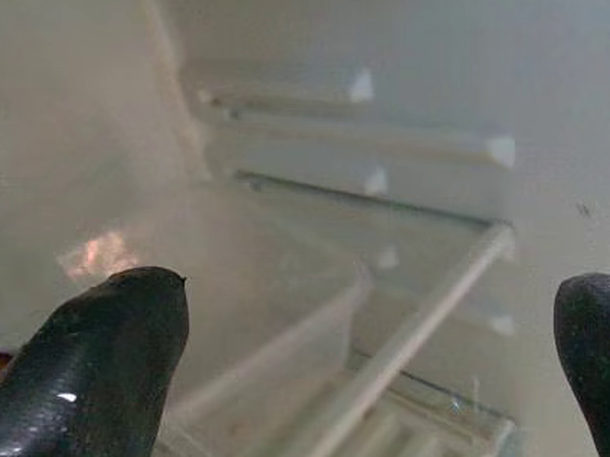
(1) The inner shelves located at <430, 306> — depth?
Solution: Roughly 29.7 cm
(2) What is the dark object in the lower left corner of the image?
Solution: It is a black finger of the gripper.
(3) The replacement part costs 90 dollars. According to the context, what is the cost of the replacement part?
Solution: The replacement part costs 90 dollars.
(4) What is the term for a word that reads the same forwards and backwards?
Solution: A palindrome
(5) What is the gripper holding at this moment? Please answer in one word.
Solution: Nothing
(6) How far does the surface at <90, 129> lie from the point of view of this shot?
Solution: Roughly 41.3 cm
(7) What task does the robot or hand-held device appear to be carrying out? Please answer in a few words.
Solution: Reaching into a refrigerator
